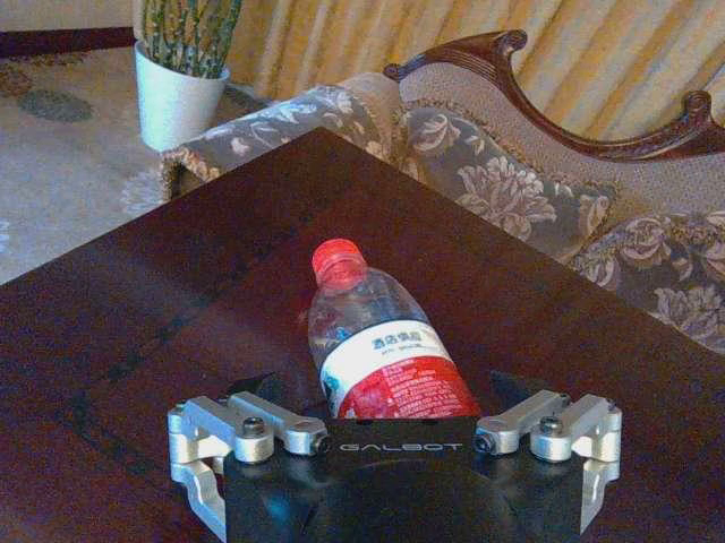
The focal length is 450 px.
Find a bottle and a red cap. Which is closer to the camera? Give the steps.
Bottle: at (383, 362), depth: about 18.7 cm
Red cap: at (335, 249), depth: about 27.2 cm
Comparison: 18.7 < 27.2
Closer: bottle
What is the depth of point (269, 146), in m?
0.84
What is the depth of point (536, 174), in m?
1.33
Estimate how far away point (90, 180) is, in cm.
152.7
